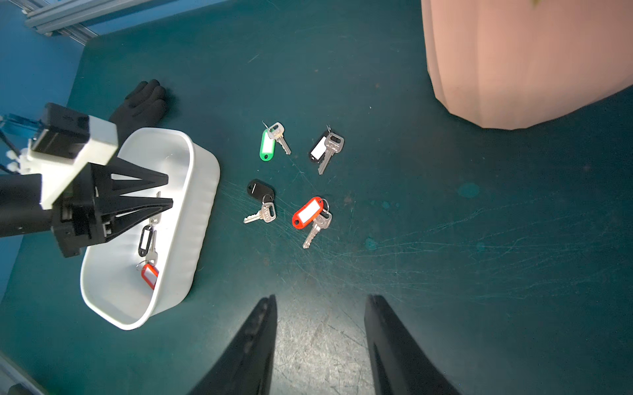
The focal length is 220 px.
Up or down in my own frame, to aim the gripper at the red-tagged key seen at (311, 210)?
down
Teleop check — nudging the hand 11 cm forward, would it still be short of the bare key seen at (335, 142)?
yep
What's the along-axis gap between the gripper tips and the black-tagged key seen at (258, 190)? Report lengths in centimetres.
22.4 cm
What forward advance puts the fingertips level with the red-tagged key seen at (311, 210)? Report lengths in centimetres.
18.3 cm
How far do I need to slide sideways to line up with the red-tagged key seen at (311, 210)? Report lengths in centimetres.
left: 1.3 cm
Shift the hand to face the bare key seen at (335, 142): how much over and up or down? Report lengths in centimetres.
right: 1.9 cm / up: 0.8 cm
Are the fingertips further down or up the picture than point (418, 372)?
up
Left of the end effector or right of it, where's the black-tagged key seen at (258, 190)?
left
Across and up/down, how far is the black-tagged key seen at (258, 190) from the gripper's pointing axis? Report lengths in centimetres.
left: 9.0 cm / down: 5.6 cm
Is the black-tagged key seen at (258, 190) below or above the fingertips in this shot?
above
